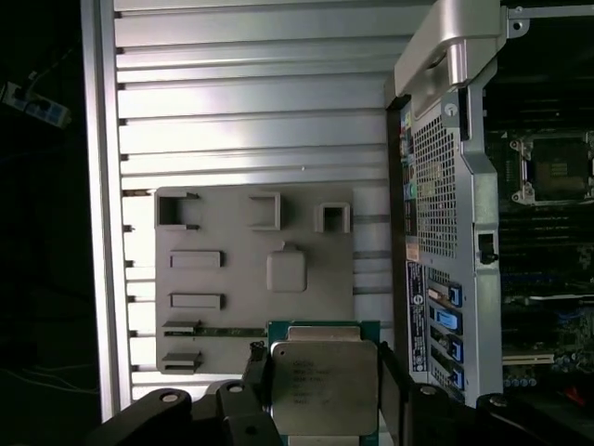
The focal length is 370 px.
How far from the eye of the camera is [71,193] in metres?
1.223

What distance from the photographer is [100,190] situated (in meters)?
0.410

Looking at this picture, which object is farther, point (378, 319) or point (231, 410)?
point (378, 319)

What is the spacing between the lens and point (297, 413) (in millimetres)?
141

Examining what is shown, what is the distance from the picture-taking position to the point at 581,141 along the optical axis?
1.256 feet

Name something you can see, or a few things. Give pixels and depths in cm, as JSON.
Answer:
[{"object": "cpu", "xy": [326, 394], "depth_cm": 14.1}, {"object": "grey fixture plate", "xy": [232, 269], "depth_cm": 40.3}]

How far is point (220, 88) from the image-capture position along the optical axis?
40.6 cm

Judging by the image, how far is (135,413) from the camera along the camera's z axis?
9.2cm

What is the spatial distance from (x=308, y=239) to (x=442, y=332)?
0.162m

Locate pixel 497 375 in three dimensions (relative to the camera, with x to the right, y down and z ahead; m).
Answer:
(0.134, 0.096, 0.241)

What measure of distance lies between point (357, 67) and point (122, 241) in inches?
12.82

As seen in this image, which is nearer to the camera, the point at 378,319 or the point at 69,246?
the point at 378,319

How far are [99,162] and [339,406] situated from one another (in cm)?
38.5

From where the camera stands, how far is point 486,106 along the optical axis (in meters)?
0.381

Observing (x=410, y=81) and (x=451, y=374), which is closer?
(x=451, y=374)

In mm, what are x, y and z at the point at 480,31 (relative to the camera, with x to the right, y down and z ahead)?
(120, -129, 236)

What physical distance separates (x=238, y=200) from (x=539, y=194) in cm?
32.1

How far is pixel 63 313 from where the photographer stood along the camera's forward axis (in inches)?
49.01
